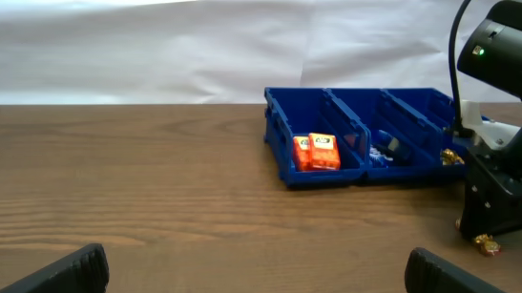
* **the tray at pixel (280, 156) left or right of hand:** right
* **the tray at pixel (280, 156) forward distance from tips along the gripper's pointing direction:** 303 millimeters
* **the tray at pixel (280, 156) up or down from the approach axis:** down
